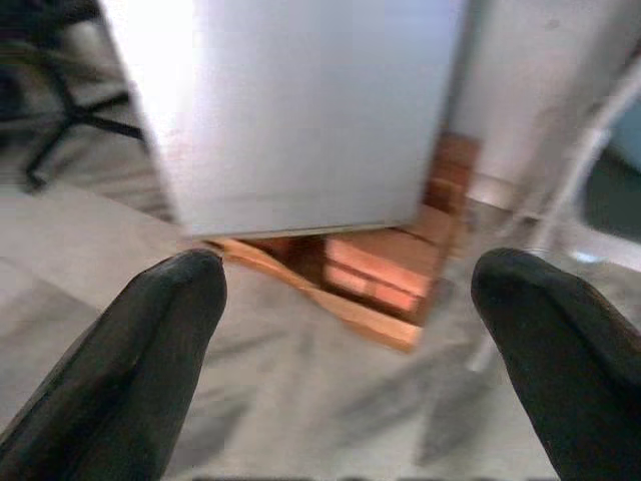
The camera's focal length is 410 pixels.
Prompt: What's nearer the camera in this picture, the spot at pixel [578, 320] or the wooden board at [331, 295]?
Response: The spot at pixel [578, 320] sits closer.

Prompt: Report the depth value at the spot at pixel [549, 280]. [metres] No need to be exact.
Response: Looks like 0.08 metres.

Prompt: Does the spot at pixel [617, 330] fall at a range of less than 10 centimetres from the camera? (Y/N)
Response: Y

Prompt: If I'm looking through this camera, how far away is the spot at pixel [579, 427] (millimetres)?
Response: The spot at pixel [579, 427] sits about 67 millimetres away.

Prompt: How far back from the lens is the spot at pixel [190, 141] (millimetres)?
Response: Close to 641 millimetres.

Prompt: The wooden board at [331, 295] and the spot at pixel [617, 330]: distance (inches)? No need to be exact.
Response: Somewhere around 32 inches.

